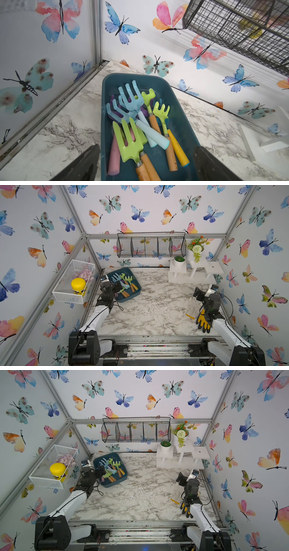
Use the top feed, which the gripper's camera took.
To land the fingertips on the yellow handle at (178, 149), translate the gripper 9.4 centimetres right, 18.3 centimetres down and 12.9 centimetres forward.
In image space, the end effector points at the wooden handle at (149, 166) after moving down.
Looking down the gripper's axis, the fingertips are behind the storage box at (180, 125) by 19.0 centimetres.
